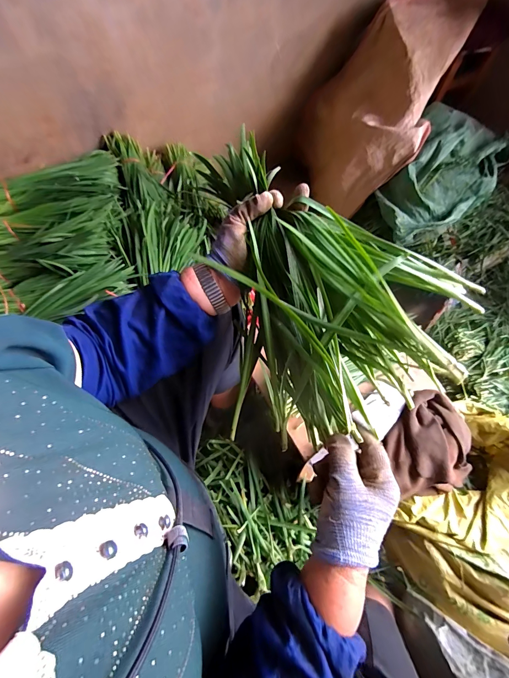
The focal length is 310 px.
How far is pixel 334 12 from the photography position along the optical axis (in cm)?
108.3

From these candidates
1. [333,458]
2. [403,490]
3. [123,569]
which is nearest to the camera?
[123,569]

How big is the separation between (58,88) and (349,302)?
44.37 inches

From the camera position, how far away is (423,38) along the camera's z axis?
3.147 ft

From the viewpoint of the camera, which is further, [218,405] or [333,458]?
[218,405]

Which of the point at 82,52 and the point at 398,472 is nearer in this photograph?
the point at 398,472

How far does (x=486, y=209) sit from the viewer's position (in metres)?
1.057

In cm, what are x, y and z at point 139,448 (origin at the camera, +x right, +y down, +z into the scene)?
(-10.7, 10.4, 29.1)

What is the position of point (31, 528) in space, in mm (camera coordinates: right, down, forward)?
(-141, 121, 195)

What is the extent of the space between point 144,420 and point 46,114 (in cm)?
107.9

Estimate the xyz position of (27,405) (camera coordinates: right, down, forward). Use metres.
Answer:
(-0.167, 0.050, 0.231)

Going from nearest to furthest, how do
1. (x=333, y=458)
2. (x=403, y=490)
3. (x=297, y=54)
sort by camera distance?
(x=333, y=458)
(x=403, y=490)
(x=297, y=54)

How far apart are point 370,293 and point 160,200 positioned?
2.776 feet

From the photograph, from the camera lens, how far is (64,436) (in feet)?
0.790

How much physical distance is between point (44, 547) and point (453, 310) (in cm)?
125.2

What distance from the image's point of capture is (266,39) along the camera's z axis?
3.441 feet

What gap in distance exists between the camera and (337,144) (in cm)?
116.9

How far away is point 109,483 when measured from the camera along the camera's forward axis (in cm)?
24.5

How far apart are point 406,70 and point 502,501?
116.7 cm

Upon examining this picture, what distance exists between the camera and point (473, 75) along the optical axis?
109.0cm

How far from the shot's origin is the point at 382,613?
20.57 inches

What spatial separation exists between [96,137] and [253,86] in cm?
56.4

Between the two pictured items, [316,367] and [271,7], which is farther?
[271,7]
